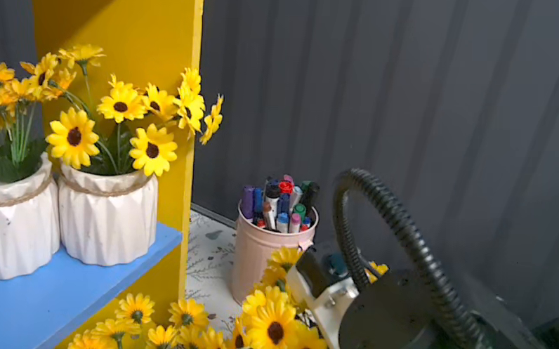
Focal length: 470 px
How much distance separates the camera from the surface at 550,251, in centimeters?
That's 63.4 centimeters.
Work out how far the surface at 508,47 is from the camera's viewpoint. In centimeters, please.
That's 58.4 centimeters.
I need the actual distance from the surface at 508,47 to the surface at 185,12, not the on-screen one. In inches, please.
About 14.8 inches.
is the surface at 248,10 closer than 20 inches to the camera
nope
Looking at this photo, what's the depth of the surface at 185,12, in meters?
I'd say 0.374 meters.
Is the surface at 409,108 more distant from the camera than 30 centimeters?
yep
